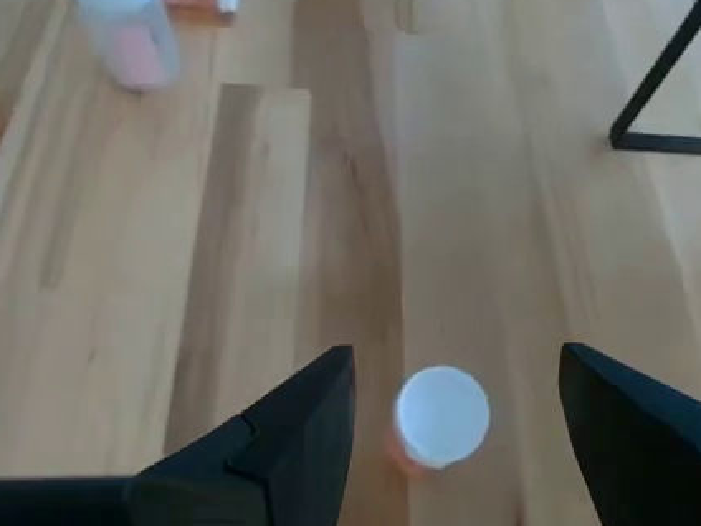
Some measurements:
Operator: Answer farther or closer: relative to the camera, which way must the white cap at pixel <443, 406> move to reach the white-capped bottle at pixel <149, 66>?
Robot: farther
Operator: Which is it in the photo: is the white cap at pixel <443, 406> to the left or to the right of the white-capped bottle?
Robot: right
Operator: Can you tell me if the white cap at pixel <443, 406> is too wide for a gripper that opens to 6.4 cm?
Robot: No.
